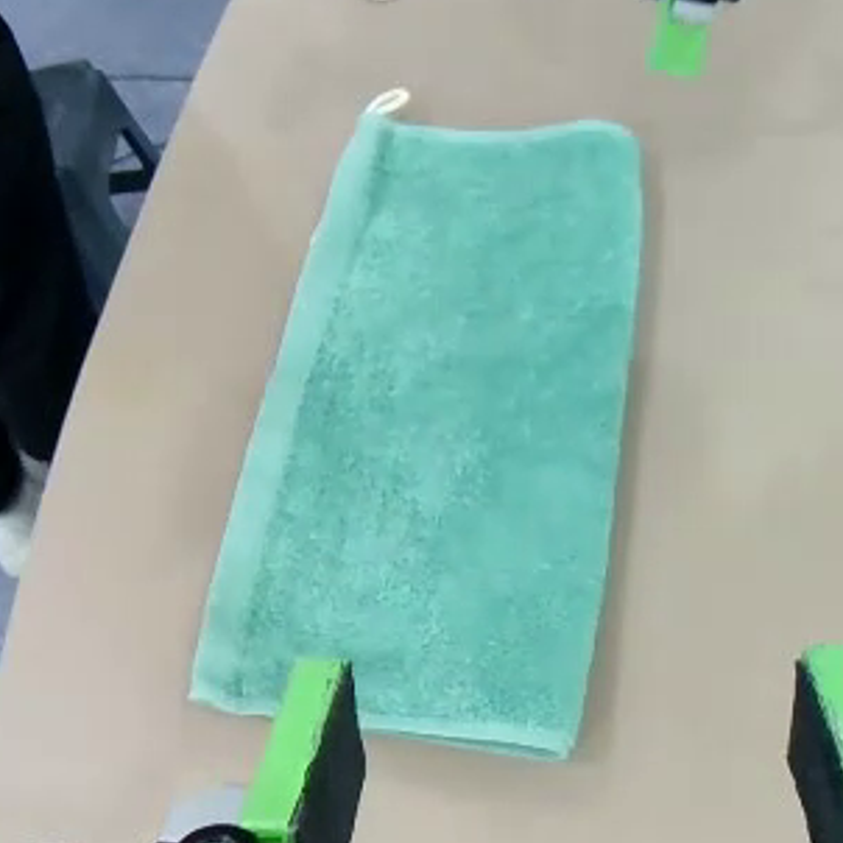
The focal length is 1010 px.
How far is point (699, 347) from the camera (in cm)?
50.8
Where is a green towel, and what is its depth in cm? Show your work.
Position in the image: (425, 489)
Endpoints: (265, 394), (618, 446)
Size in the image = √((618 − 265)² + (446 − 394)²) = 357 px
Actual size ≈ 17.9 cm
Depth = focal length × actual size ÷ size in the image = 1010 × 17.9 ÷ 357 = 50.6 cm
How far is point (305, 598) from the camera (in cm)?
44.2
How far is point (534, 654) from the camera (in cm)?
42.3
